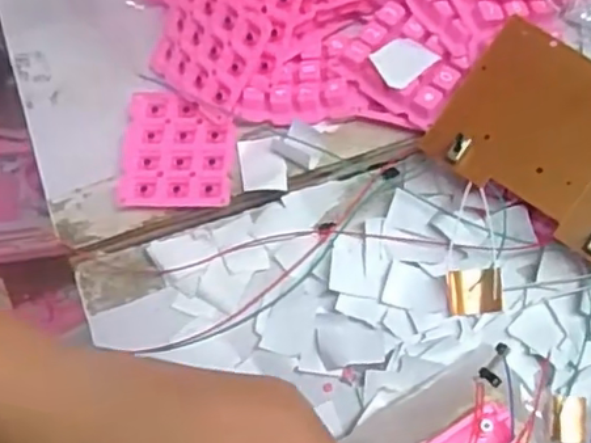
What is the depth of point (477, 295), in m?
0.332
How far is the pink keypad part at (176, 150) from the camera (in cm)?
34.2
